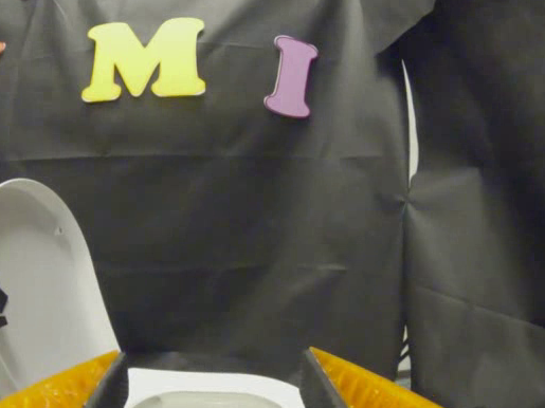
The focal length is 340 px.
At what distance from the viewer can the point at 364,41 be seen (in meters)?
0.98

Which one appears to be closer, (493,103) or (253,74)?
(493,103)

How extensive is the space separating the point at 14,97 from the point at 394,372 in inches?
67.68

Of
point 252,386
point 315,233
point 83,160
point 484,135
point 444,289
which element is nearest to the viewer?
point 252,386

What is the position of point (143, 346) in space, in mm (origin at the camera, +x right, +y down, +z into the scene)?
(-463, 603, 1090)

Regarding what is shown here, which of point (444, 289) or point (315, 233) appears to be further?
point (315, 233)

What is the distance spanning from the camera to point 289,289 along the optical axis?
45.85 inches

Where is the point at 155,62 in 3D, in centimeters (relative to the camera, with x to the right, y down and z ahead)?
(-35.0, -51.9, 94.4)

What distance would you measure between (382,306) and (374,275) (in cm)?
12.5

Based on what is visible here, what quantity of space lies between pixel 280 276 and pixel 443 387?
70.2 cm

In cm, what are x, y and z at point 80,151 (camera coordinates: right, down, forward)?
(-59.3, -20.0, 94.1)

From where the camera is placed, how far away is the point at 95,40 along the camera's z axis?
2.940 feet

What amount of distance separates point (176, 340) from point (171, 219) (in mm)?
527

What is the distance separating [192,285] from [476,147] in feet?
3.25

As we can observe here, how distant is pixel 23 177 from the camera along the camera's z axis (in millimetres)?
894

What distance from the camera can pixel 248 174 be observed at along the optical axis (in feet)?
3.55

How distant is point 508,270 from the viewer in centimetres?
59.5

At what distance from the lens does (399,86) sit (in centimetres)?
93.8

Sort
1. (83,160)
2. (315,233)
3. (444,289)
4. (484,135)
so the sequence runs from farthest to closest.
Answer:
(315,233), (83,160), (444,289), (484,135)

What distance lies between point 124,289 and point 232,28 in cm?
107.8

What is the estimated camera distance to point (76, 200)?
0.96m

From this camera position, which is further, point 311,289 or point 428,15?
point 311,289

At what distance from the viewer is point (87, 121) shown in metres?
0.93
